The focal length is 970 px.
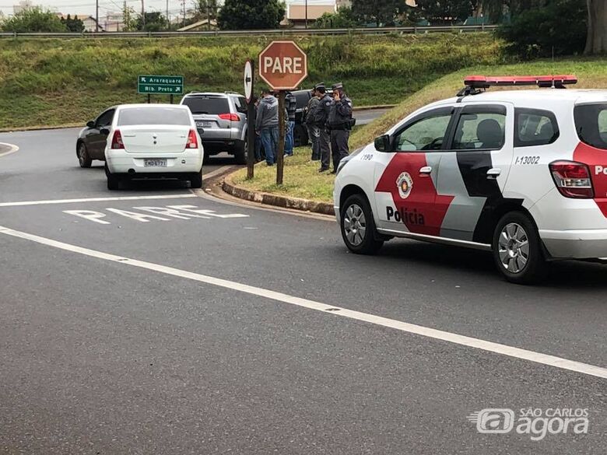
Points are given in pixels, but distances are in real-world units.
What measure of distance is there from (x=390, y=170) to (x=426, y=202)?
0.69 metres

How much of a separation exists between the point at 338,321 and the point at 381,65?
54.7 m

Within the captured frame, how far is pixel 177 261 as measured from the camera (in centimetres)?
1022

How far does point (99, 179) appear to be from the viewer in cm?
2072

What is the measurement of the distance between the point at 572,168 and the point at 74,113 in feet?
157

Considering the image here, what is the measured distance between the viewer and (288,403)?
5.33 meters

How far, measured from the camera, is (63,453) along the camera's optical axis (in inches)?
182

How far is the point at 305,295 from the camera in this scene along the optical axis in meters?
8.41

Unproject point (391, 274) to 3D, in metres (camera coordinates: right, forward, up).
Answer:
(0.85, 9.43, -0.46)

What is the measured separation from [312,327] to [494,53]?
5641 centimetres

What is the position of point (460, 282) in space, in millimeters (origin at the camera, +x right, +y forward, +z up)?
(1451, 8945, -511)

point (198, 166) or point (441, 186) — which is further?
point (198, 166)

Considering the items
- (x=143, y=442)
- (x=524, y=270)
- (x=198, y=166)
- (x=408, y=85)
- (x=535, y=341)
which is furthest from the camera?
(x=408, y=85)

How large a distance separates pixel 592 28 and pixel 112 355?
115 ft

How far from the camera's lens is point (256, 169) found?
819 inches

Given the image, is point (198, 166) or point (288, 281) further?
point (198, 166)

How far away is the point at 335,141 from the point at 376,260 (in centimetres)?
811

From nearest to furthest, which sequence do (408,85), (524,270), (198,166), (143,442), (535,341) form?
1. (143,442)
2. (535,341)
3. (524,270)
4. (198,166)
5. (408,85)

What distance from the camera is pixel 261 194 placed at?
54.1 feet

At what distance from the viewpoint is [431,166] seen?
9672 mm

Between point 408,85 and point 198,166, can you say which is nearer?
point 198,166

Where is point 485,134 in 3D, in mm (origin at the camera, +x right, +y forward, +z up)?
(1734, 9188, 887)

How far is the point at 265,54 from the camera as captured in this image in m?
16.4
